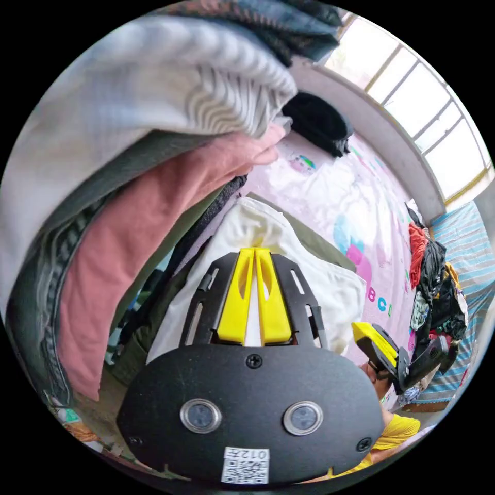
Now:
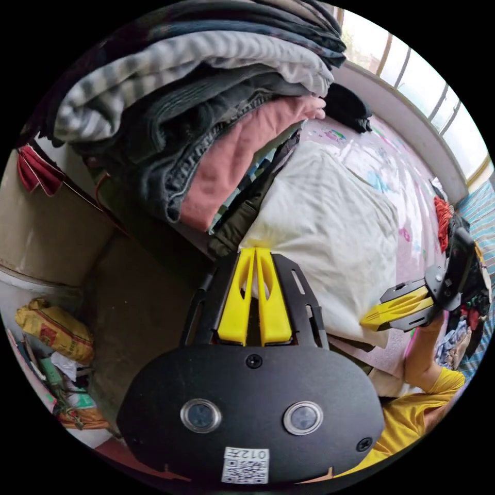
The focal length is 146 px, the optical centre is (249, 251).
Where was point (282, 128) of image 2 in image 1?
[140, 258]
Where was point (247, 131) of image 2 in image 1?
[74, 319]
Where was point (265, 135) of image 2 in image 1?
[102, 306]
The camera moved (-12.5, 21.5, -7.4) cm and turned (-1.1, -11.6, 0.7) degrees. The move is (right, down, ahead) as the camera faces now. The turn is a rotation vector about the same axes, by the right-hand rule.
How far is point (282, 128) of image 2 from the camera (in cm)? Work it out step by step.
Match in image 1: (140, 258)
Lens distortion: too large to triangulate
Depth ≈ 19.3 cm
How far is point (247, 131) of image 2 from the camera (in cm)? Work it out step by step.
Match in image 1: (74, 319)
Lens distortion: too large to triangulate
Depth ≈ 15.5 cm
